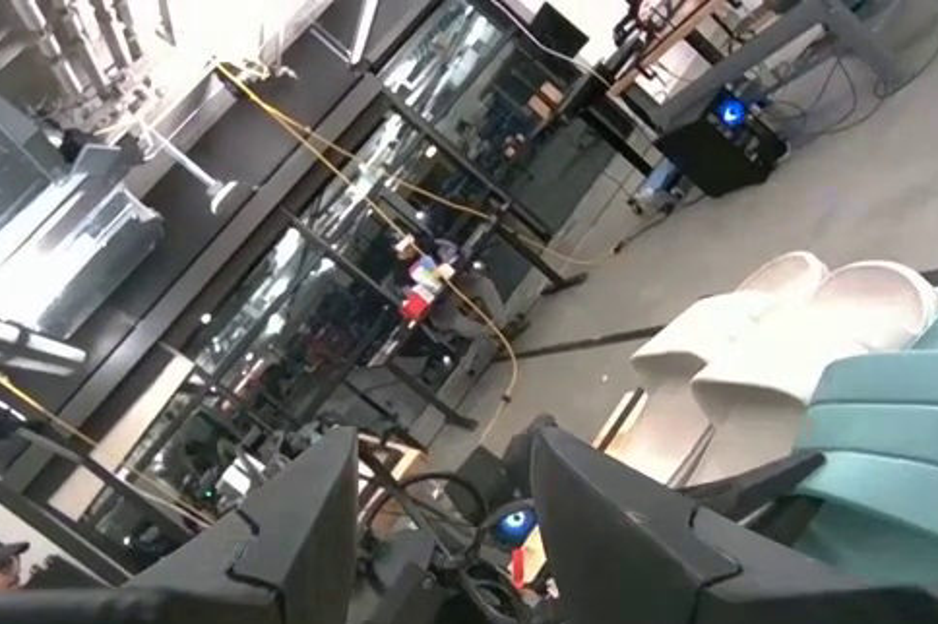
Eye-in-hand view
Along where the gripper points, the separation between its tips and the teal slide near [913, 427] is 4.8 in.
The side of the gripper that the white slide near [875, 303] is on is the right.
